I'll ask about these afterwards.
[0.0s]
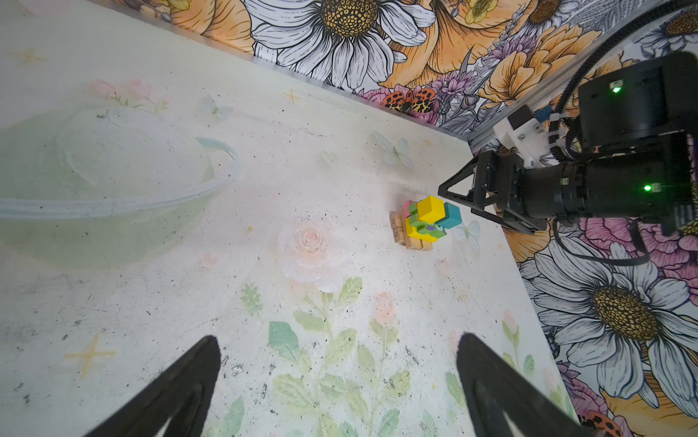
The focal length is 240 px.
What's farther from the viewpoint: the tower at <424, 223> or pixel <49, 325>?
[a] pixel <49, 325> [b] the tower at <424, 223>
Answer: b
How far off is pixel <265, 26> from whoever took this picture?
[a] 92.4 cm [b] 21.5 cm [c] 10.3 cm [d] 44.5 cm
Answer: d
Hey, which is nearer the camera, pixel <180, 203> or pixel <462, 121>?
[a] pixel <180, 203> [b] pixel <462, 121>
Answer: a
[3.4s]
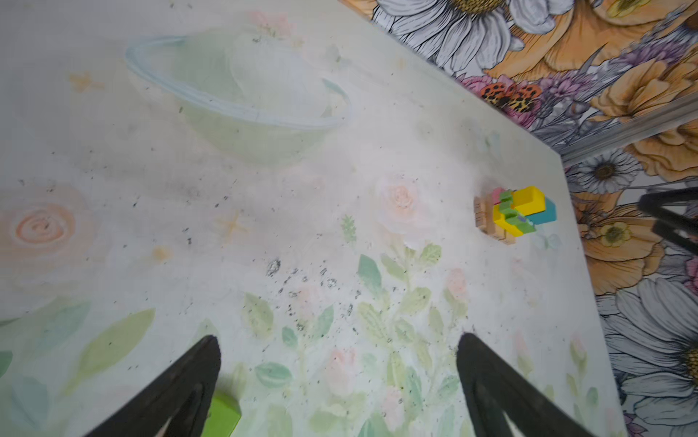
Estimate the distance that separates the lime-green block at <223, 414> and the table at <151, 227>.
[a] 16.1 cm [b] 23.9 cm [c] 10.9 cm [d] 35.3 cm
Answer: a
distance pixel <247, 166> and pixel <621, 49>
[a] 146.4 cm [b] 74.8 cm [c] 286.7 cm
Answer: b
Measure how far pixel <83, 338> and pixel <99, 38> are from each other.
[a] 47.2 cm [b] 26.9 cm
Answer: b
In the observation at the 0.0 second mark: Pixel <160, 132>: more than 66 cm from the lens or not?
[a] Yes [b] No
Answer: b
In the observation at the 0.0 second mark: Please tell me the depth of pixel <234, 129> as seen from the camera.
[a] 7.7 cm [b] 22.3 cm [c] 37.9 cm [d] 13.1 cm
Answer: c
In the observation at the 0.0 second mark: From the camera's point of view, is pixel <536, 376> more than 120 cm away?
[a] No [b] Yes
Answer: a
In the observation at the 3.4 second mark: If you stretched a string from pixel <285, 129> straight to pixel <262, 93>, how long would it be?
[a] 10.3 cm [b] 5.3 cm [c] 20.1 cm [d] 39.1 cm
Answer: b
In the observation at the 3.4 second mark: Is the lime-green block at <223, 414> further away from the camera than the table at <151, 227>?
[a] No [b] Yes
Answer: a
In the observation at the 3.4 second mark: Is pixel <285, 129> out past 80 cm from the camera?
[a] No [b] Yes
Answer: a
